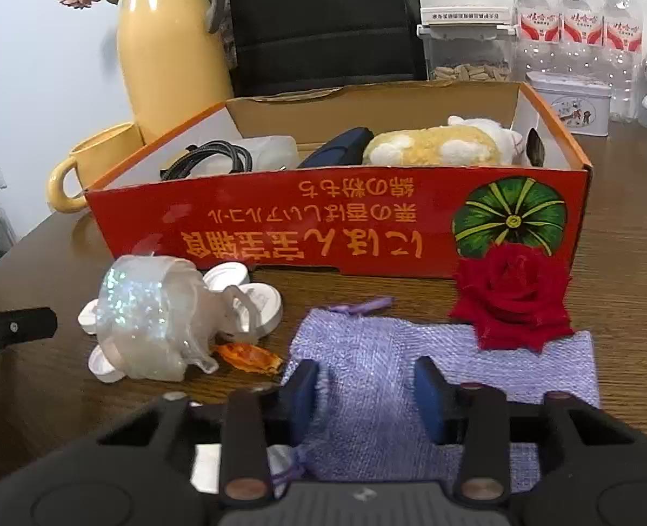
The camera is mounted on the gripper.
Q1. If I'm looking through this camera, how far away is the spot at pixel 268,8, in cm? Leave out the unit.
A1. 46.7

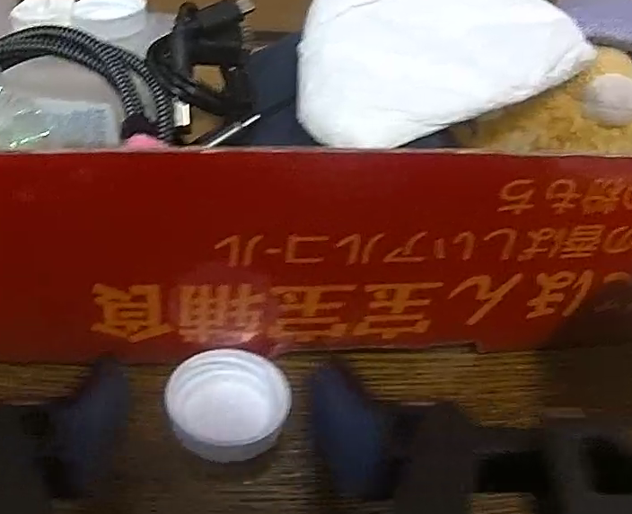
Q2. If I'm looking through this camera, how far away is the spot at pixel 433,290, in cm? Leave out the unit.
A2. 16.4

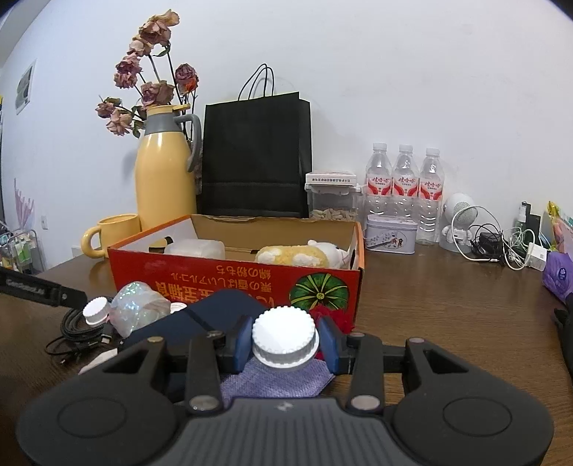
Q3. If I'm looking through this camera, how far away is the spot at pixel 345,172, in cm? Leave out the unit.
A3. 58.4

